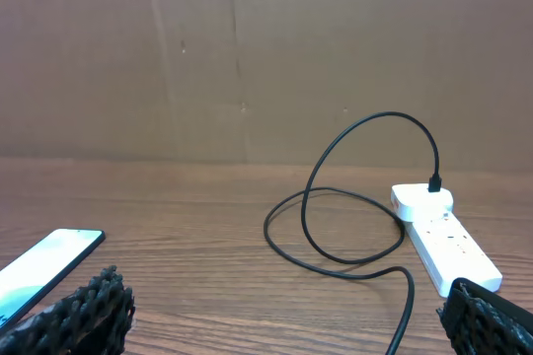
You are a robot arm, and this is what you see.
### Depth estimate for the phone at (18, 286), please. (Unit: inches)
13.4 in

### Give the horizontal offset in the image from the fingertips to the phone at (18, 286). (Unit: inches)
left: 11.7 in

